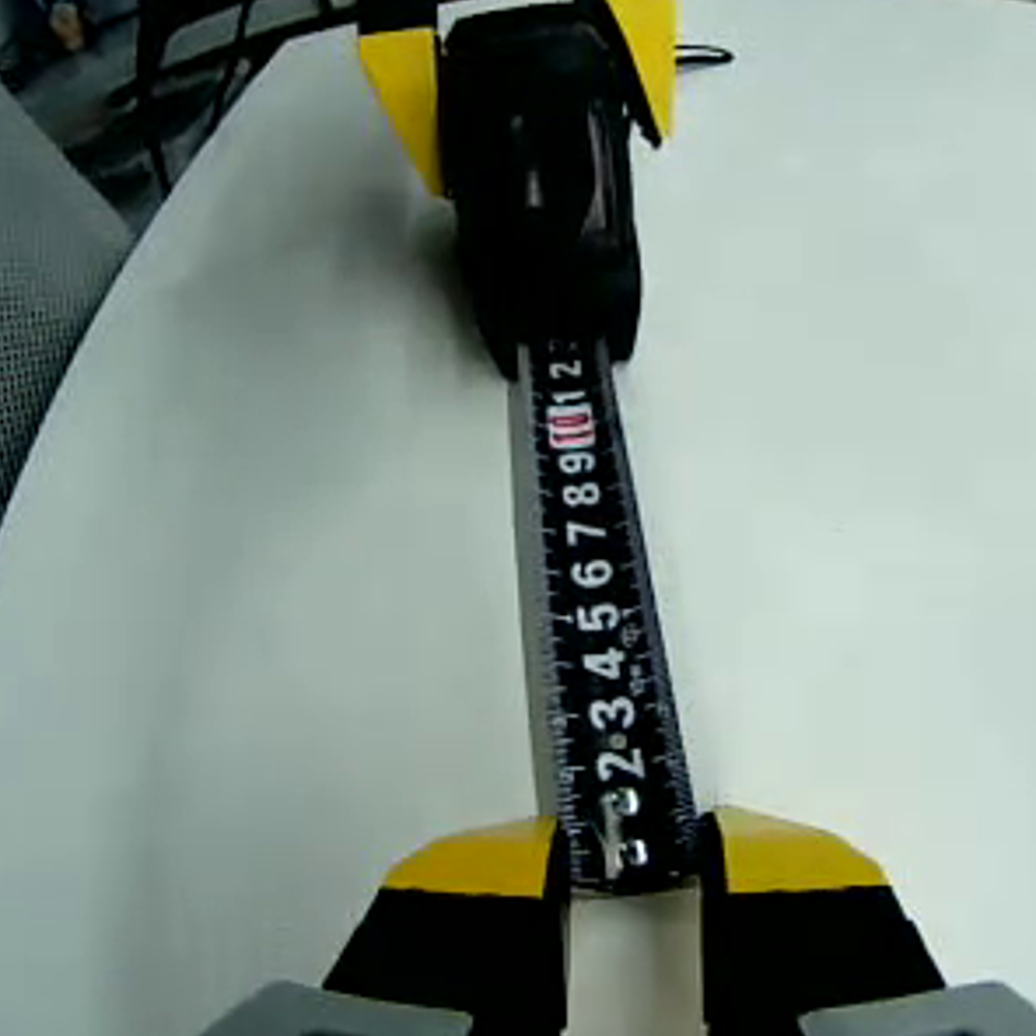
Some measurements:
Do you know how wide the tape measure is in centimetres?
~2.3 cm
what is distance of the tape measure to the camera
(in centimetres)
~13.6 cm
